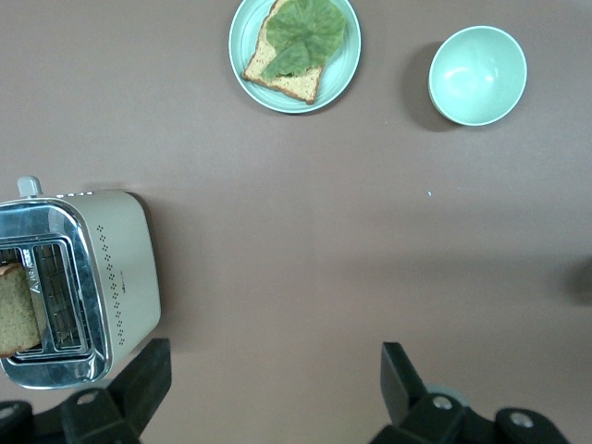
Q1. Does this frame include the toaster?
A1. yes

